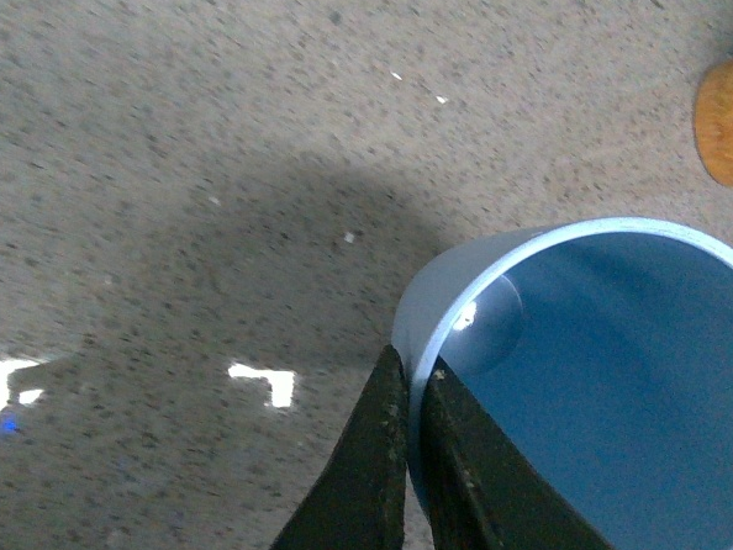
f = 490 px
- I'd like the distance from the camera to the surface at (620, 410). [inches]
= 5.2
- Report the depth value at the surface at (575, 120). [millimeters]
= 248
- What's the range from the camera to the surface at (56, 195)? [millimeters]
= 152
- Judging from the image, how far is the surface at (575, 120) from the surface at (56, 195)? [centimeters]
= 23.1
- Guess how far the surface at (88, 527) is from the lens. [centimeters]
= 15.4
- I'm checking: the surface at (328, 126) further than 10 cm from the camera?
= yep
